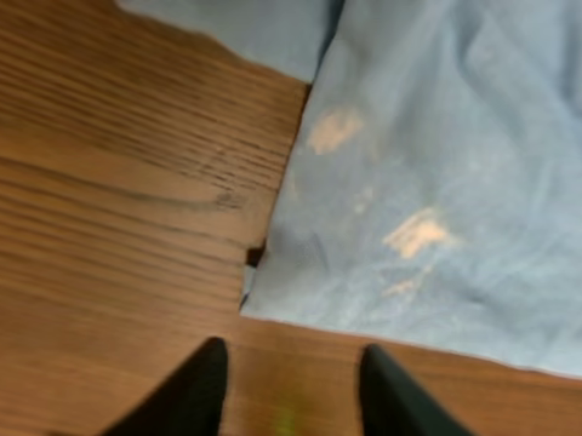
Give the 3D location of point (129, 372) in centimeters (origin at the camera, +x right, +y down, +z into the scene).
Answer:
(-8.3, 8.0, 20.3)

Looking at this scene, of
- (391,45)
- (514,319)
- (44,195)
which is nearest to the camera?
(391,45)

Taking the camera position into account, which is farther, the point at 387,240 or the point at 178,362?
the point at 178,362

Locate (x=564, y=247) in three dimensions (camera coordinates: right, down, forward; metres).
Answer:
(0.109, 0.012, 0.154)

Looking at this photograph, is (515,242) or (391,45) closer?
(391,45)

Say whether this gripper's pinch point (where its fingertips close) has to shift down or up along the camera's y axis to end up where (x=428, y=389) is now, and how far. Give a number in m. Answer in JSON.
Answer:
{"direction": "down", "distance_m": 0.056}

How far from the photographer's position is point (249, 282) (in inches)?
6.62

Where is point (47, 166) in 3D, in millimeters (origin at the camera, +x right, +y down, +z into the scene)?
(-86, -18, 140)

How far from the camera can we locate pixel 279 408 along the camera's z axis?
0.713ft

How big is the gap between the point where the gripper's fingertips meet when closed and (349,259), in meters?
0.071

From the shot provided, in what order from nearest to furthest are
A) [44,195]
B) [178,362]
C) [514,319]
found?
1. [44,195]
2. [514,319]
3. [178,362]

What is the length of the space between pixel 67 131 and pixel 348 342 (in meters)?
0.146

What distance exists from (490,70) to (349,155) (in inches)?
1.97

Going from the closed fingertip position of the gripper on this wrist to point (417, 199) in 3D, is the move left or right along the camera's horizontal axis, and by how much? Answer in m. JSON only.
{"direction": "right", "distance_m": 0.046}

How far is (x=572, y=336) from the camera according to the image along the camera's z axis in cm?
18.0

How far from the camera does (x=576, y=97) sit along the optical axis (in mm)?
122

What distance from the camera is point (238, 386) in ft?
0.681

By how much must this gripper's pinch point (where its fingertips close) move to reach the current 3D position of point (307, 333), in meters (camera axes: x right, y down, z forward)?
(0.007, 0.020, 0.089)

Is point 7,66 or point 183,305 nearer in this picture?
point 7,66

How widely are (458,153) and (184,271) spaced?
116mm

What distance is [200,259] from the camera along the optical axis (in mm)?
162

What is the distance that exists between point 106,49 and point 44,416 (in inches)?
8.51

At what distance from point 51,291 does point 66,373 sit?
6.0 cm

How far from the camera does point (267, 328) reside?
18.3 cm

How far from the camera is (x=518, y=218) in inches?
5.79

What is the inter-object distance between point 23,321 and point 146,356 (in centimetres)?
5.8

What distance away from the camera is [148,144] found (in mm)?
135
